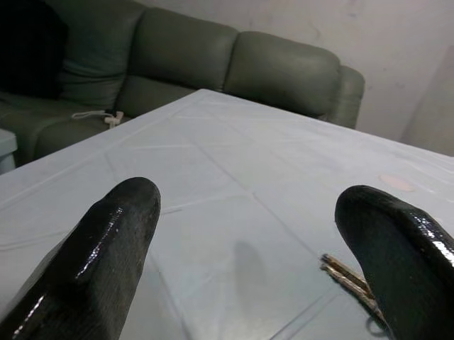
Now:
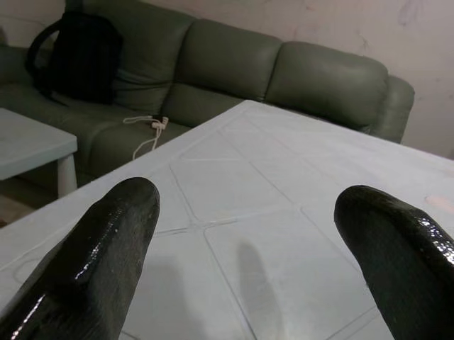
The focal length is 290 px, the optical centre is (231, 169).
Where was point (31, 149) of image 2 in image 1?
out of view
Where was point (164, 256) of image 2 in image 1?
hidden
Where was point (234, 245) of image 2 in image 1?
[176, 236]
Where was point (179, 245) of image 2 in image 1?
hidden
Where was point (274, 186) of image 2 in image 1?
[227, 172]
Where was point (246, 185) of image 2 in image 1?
[195, 172]
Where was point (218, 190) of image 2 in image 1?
[162, 178]
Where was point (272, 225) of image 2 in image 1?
[221, 212]
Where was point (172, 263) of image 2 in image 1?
hidden
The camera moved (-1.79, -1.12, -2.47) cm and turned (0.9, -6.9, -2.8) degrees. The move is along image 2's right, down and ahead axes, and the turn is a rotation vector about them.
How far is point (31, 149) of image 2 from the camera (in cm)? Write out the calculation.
Match in image 1: out of view, so can't triangulate
Estimated depth ~ 83.1 cm
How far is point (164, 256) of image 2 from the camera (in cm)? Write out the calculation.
Match in image 1: hidden, so can't triangulate
Estimated depth ~ 19.2 cm
